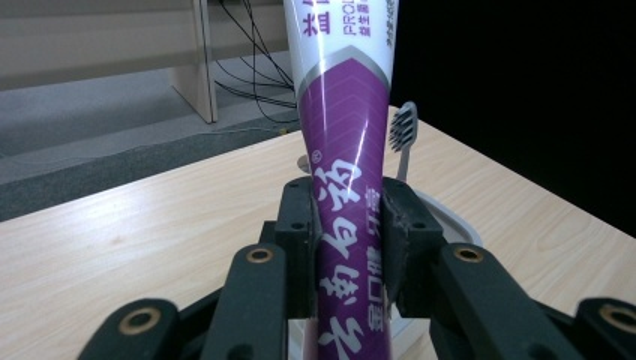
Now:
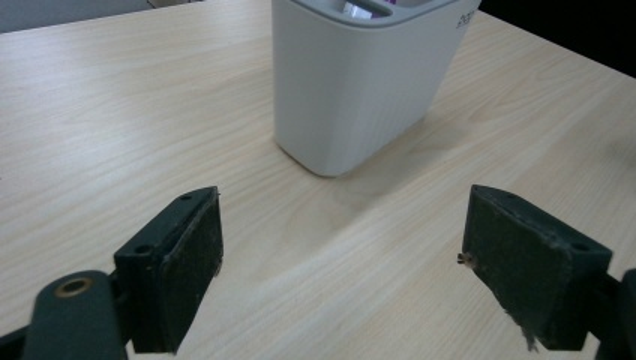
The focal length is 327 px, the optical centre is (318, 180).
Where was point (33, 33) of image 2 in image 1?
[48, 216]
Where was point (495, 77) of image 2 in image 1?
[495, 245]
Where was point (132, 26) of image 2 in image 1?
[141, 197]
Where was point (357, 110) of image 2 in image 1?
out of view
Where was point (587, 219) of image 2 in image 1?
out of view
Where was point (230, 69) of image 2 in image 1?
[228, 255]
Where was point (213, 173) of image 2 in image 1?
out of view
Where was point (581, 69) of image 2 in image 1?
[584, 226]
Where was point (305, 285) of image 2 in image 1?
out of view
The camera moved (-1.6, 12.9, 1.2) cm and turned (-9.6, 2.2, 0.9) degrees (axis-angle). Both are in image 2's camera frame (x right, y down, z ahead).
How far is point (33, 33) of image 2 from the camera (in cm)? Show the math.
In image 1: (48, 216)
Lens distortion: small
Without the rotation = (48, 216) rotated by (9.6, -2.2, -0.9) degrees = (28, 166)
Disparity in y = 166 − 33 = 133 px
Pixels from centre = 166 − 180 = -14 px
Depth = (focal length × move down − pixels from centre × move ahead) / disparity = (327 × 12.9 − (-14) × 1.2) / 133 = (4218.3 − (-16.8)) / 133 = 4235.1 / 133 = 31.8 cm
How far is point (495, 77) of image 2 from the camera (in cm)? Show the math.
In image 1: (495, 245)
Lens distortion: small
Without the rotation = (495, 245) rotated by (9.6, -2.2, -0.9) degrees = (477, 186)
Disparity in y = 186 − 77 = 109 px
Pixels from centre = 186 − 180 = 6 px
Depth = (focal length × move down − pixels from centre × move ahead) / disparity = (327 × 12.9 − 6 × 1.2) / 109 = (4218.3 − 7.2) / 109 = 4211.1 / 109 = 38.6 cm
